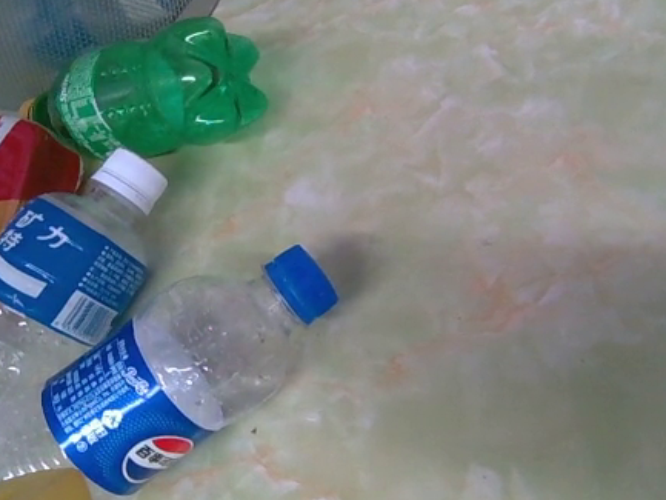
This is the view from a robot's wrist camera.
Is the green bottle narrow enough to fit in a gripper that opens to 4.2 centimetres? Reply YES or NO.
NO

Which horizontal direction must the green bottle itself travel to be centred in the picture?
right

